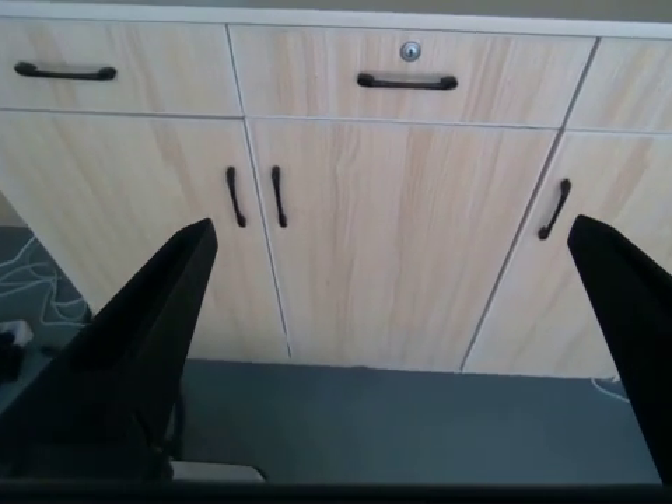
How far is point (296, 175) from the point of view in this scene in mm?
701

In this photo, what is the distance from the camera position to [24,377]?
1264 mm

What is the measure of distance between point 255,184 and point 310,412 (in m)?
0.705

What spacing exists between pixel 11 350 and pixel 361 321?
97.8 cm

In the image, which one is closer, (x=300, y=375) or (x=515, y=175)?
(x=515, y=175)

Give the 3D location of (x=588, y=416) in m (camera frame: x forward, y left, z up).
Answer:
(1.150, -0.658, -0.429)

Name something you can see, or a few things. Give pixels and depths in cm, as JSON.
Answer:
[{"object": "cabinet doors", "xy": [378, 240], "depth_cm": 81.3}]

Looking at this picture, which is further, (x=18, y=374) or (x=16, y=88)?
(x=18, y=374)

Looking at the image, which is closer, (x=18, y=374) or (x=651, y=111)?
(x=651, y=111)

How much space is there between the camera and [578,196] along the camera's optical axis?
70.6 cm

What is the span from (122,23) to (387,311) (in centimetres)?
71.2

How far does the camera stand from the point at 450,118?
23.83 inches

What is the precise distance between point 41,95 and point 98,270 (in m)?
0.435

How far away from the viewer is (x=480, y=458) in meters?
1.111

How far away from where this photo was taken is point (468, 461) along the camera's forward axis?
1108 mm

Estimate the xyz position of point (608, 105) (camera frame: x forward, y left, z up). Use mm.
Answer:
(577, -358, 192)

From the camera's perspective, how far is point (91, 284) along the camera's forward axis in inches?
40.39

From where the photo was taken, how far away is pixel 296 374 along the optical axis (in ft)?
4.108
